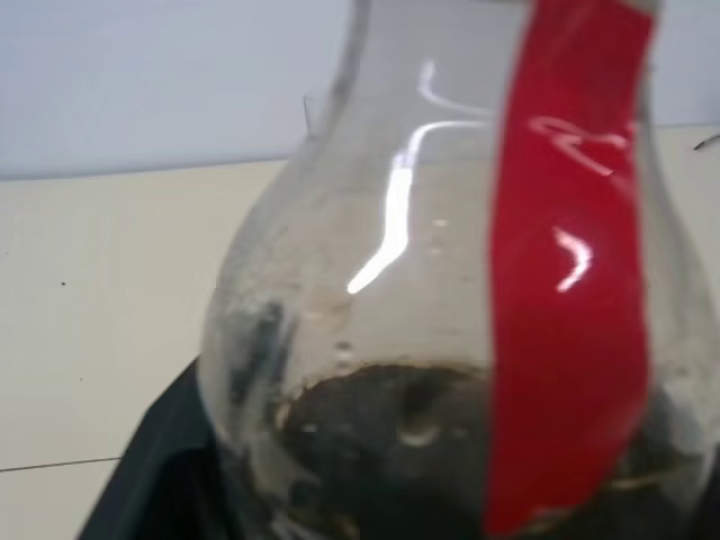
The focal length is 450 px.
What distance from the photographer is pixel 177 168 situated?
47.9 centimetres

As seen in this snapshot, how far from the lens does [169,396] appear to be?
0.240 ft
